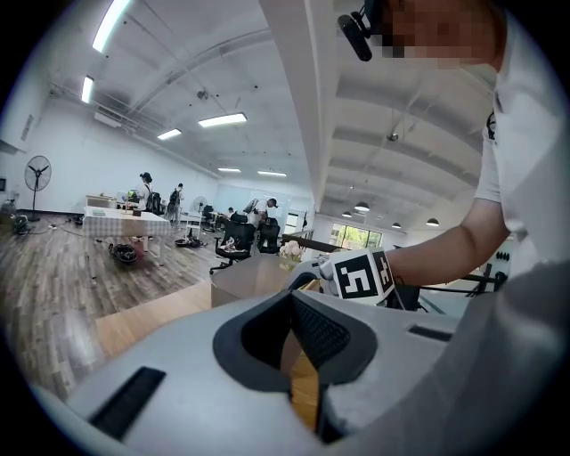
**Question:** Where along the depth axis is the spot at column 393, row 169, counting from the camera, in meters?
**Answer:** About 3.71 m.

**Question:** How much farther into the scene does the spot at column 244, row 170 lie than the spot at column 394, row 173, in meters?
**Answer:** That's about 2.02 m.

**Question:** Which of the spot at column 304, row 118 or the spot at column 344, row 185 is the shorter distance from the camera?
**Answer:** The closer one is the spot at column 304, row 118.

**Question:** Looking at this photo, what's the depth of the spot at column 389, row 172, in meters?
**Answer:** The depth is 3.90 m.

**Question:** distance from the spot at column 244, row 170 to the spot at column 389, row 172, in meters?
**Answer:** Roughly 6.00 m.

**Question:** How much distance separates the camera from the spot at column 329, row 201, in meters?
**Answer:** I'd say 5.71 m.

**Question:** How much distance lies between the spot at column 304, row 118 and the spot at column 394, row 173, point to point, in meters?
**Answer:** Around 4.67 m, point to point.

